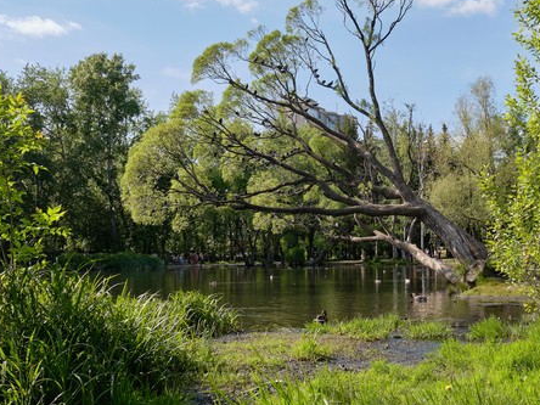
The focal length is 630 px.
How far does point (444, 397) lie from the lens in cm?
407

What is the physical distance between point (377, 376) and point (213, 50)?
18361mm

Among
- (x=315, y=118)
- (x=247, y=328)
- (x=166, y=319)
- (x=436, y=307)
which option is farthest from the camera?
(x=315, y=118)

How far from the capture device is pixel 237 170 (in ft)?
92.9

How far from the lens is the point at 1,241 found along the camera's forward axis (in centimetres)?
579

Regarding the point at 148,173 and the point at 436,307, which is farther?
the point at 148,173

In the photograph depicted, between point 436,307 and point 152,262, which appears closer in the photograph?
point 436,307

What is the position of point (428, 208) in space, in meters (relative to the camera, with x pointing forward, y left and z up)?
(21.03, -5.17, -0.18)

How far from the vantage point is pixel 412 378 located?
628cm

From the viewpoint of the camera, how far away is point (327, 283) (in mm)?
29208

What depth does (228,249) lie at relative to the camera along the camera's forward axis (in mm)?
70596

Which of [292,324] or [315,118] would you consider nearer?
[292,324]

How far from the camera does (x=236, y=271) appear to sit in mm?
44123

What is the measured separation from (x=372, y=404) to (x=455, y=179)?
126ft

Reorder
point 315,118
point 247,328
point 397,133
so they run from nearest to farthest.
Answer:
point 247,328
point 315,118
point 397,133

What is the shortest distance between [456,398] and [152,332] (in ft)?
10.6

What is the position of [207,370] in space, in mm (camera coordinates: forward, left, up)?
(6878, 681, -1802)

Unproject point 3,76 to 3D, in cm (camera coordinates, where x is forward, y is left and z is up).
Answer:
(5311, 2313, 1094)

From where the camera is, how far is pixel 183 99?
2577cm

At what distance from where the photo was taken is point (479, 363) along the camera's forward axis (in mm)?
6762

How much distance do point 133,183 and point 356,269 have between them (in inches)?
770

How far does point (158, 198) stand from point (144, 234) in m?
31.1

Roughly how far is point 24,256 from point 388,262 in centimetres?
5107
